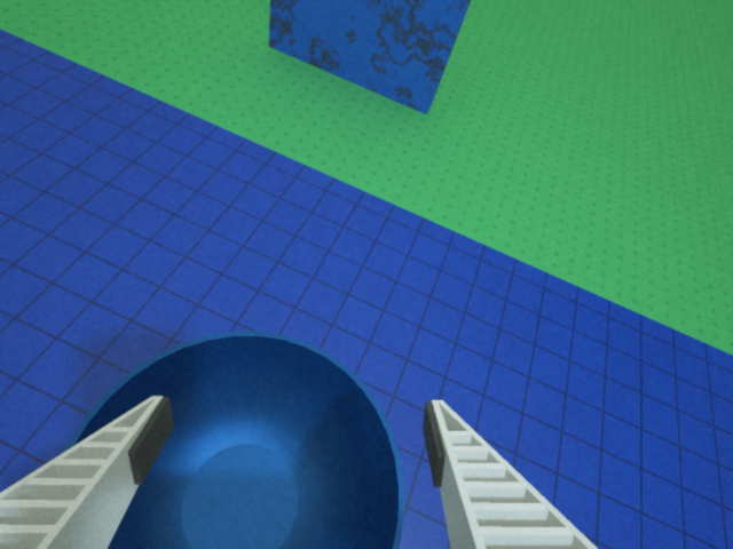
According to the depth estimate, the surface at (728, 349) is one hundred twenty-five centimetres from the camera.
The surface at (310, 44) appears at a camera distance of one hundred fifty-four centimetres.
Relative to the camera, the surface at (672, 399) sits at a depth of thirty-six centimetres.
